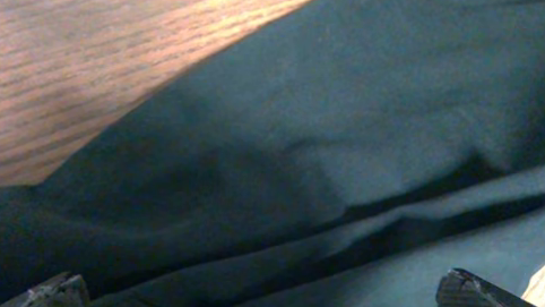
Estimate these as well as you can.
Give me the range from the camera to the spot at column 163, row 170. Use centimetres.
16.2

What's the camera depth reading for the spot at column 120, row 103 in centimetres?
16.6

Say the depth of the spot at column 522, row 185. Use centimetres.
21.5

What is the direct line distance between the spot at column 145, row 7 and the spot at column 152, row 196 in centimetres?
9.7

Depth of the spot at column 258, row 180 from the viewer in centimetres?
17.4

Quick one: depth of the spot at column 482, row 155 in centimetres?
22.1

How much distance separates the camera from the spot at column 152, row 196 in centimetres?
15.7

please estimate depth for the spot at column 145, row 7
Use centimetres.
18.4

